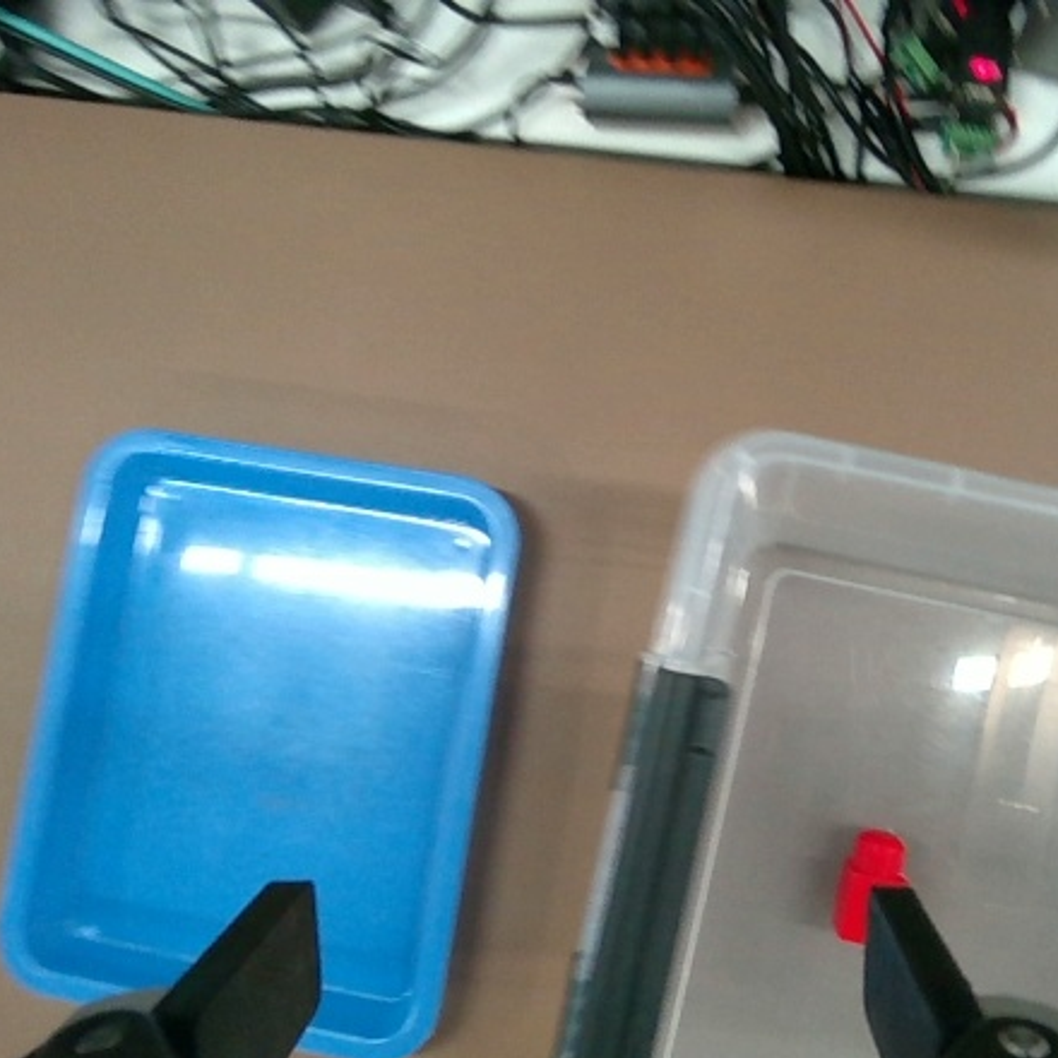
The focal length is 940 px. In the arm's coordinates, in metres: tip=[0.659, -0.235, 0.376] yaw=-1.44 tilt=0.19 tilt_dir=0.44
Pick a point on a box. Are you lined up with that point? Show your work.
Box: pixel (943, 655)
Spot straight below the gripper: (656, 793)
Error right in the image ~ 0.154 m
Error up in the image ~ 0.055 m
Image right, in the arm's axes = (cos(yaw), sin(yaw)) = (cos(-1.44), sin(-1.44)) = (0.130, -0.991)
Image up, in the arm's axes = (-sin(yaw), cos(yaw)) = (0.991, 0.130)
Move = error right * image right + error up * image up = 0.154 * (0.130, -0.991) + 0.055 * (0.991, 0.130) = (0.075, -0.145) m
New position = tip + move = (0.659, -0.235) + (0.075, -0.145) = (0.734, -0.380) m
Distance to move = sqrt(0.075**2 + (-0.145)**2) = 0.163 m
Lined up (within 0.02 m)? 0.163 >= 0.02, so no
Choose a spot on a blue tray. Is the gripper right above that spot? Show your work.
Blue tray: pixel (270, 684)
Spot straight below the gripper: (656, 793)
Error right in the image ~ -0.238 m
Error up in the image ~ 0.044 m
Image right, in the arm's axes = (cos(yaw), sin(yaw)) = (cos(-1.44), sin(-1.44)) = (0.130, -0.991)
Image up, in the arm's axes = (-sin(yaw), cos(yaw)) = (0.991, 0.130)
Move = error right * image right + error up * image up = -0.238 * (0.130, -0.991) + 0.044 * (0.991, 0.130) = (0.013, 0.242) m
New position = tip + move = (0.659, -0.235) + (0.013, 0.242) = (0.672, 0.007) m
Distance to move = sqrt(0.013**2 + 0.242**2) = 0.242 m
Lined up (within 0.02 m)? 0.242 >= 0.02, so no
